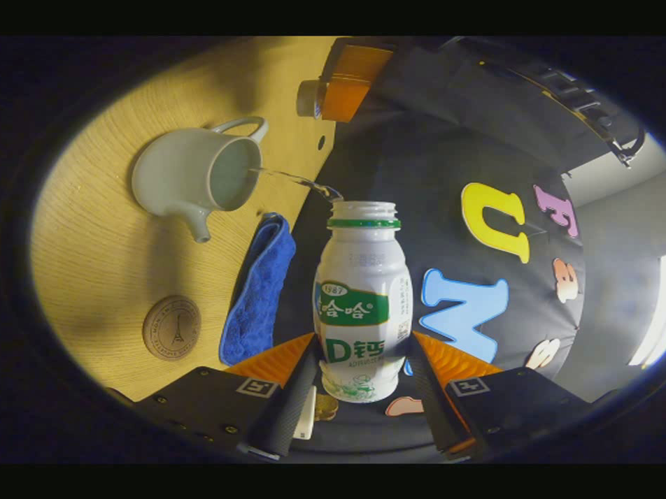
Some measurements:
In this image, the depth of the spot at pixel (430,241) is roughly 0.53 m.
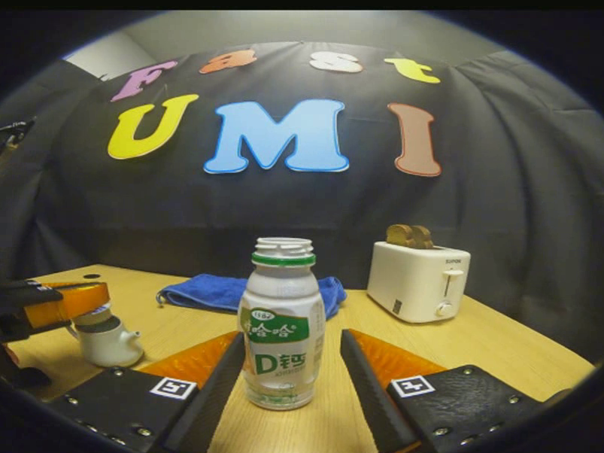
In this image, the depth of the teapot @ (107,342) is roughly 0.13 m.
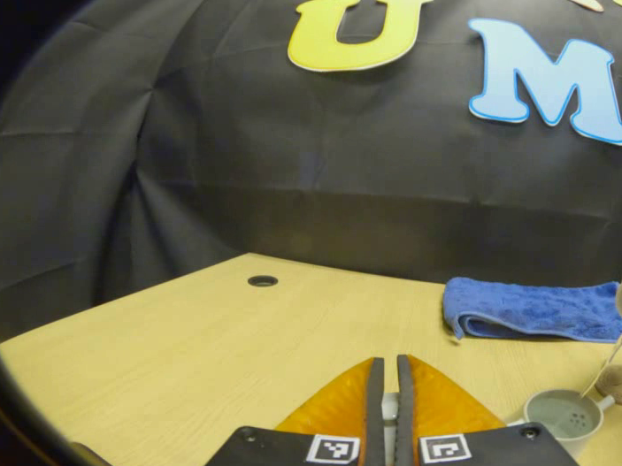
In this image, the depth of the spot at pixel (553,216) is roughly 0.47 m.
